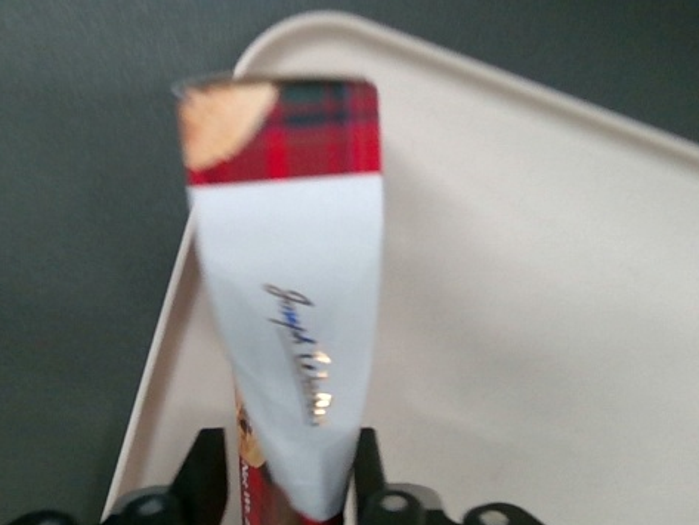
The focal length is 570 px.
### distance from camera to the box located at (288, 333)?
roughly 120 millimeters

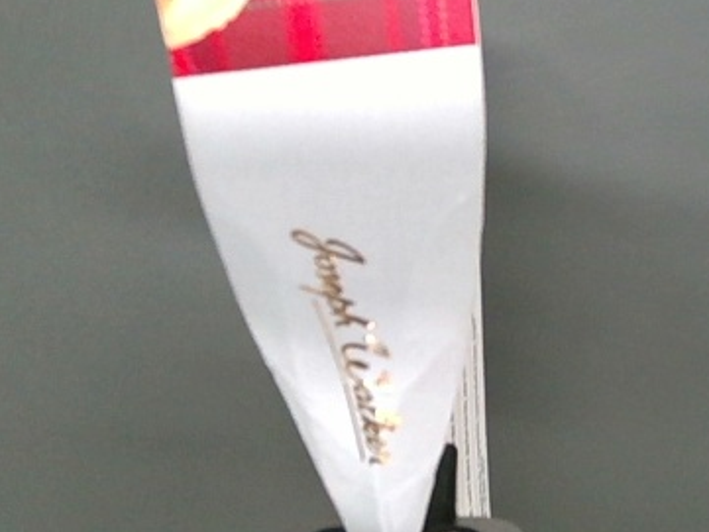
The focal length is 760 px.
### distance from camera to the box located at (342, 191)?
roughly 110 millimeters

